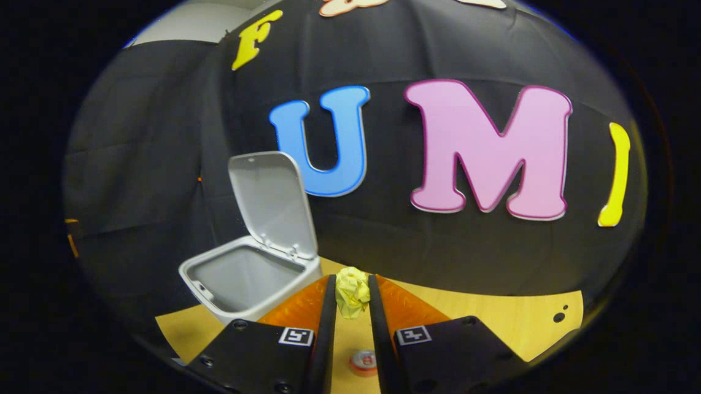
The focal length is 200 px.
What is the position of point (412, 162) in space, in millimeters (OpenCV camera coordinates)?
(130, -80, 388)

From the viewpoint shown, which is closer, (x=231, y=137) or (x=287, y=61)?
(x=287, y=61)

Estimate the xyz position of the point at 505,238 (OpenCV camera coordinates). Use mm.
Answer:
(329, 100, 310)

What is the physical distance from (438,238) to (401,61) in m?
0.456

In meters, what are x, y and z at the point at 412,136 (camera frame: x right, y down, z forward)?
(0.127, -0.139, 0.366)

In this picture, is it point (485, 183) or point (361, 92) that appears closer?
point (485, 183)

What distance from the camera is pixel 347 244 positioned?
594 millimetres

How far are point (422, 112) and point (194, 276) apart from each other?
0.557 metres

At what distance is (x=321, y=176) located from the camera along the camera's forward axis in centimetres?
54.5

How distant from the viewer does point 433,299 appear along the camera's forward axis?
474mm

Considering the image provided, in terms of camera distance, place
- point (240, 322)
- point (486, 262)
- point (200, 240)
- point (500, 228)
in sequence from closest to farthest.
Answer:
point (240, 322), point (500, 228), point (486, 262), point (200, 240)

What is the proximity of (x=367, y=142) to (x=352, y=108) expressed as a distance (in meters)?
0.100

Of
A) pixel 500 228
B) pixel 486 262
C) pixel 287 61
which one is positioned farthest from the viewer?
pixel 287 61

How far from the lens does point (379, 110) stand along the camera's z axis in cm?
38.7

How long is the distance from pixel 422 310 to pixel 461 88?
15.09 inches

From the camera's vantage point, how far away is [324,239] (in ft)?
2.131

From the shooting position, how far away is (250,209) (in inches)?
13.82

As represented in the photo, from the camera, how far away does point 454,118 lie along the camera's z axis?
298mm

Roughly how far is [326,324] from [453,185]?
14.16 inches

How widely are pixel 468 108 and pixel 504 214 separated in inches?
9.43

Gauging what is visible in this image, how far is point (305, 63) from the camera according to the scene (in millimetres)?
430

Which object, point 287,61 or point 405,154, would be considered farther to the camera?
point 287,61

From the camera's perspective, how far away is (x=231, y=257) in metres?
0.334
